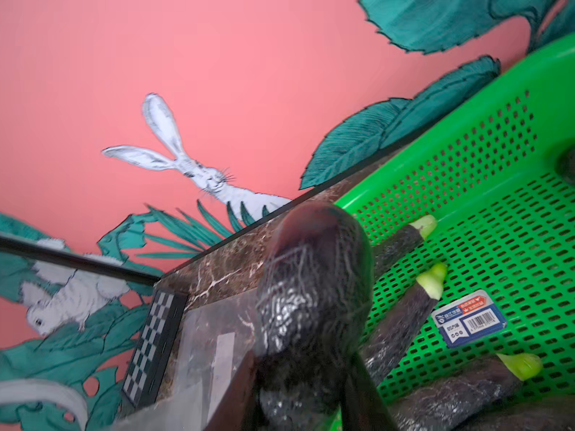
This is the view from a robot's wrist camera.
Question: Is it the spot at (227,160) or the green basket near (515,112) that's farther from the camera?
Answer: spot at (227,160)

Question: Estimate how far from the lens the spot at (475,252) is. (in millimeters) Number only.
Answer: 242

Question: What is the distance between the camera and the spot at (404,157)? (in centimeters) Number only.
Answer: 24.1

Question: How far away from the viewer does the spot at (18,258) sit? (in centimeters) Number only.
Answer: 64.4

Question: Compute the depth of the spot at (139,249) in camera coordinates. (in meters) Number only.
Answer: 0.692

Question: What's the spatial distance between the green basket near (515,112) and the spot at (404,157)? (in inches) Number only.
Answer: 3.8

